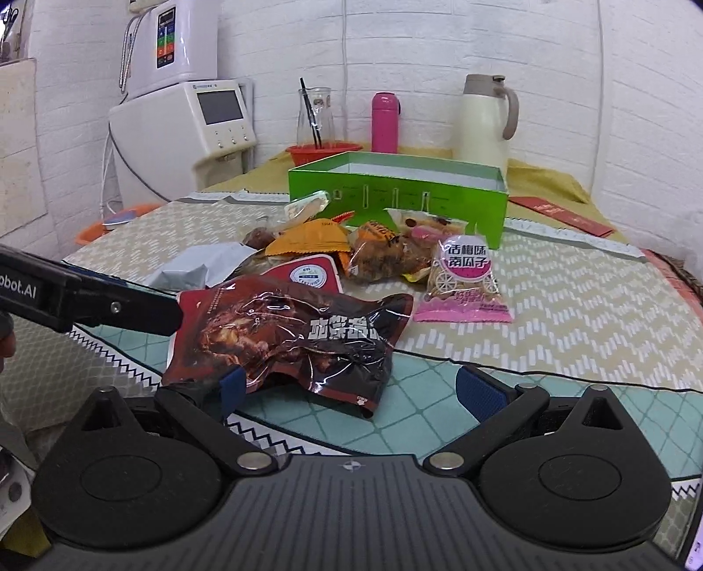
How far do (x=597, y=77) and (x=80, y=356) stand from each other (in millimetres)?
1040

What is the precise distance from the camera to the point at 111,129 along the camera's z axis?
0.75 m

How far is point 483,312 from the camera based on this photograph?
0.797ft

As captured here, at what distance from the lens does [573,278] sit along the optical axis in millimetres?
299

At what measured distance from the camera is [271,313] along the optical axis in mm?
205

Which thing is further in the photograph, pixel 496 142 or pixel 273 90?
pixel 273 90

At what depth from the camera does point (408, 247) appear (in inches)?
10.84

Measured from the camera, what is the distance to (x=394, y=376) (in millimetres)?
195

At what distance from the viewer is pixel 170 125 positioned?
685 millimetres

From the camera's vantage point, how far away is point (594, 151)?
1.974 ft

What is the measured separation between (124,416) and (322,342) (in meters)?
0.13

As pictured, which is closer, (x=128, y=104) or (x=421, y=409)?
(x=421, y=409)

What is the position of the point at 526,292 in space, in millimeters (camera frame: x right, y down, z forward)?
(159, 7, 271)

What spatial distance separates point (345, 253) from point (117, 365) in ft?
0.68

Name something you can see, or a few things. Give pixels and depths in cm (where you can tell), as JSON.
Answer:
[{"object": "grey-white packet", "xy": [202, 268], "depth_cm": 25.5}, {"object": "orange packet", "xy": [312, 240], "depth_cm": 27.8}, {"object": "white appliance", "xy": [185, 132], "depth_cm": 68.3}, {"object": "pink seed packet", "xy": [464, 281], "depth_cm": 24.0}, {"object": "dark red meat pouch", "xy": [290, 338]}, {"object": "open green box", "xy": [396, 193], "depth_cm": 36.8}]

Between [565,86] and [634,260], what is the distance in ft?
1.65

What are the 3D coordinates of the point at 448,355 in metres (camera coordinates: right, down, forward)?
(0.064, 0.047, 0.208)

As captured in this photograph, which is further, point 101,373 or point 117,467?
point 101,373
